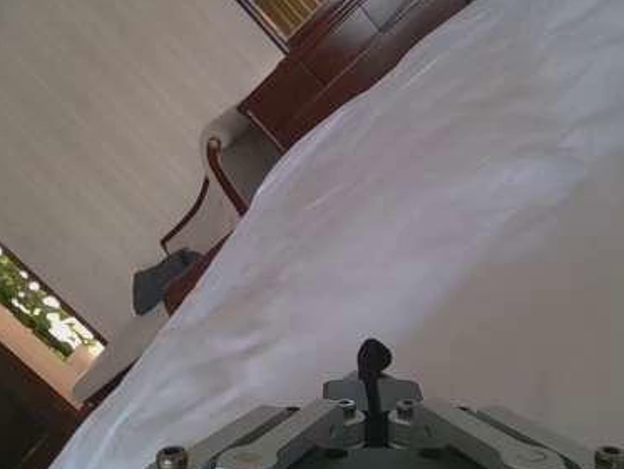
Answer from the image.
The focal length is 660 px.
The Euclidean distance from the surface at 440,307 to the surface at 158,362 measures 50 cm.
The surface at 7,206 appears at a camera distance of 427 cm.
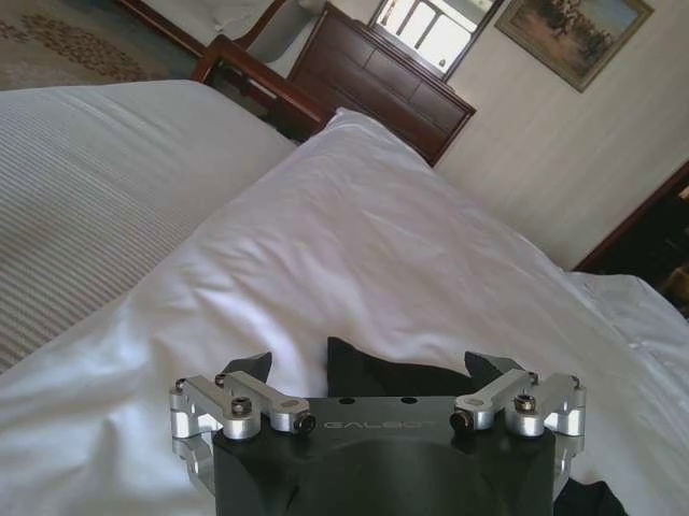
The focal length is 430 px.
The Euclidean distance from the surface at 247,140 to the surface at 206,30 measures 175 cm.
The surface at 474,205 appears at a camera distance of 133 cm.
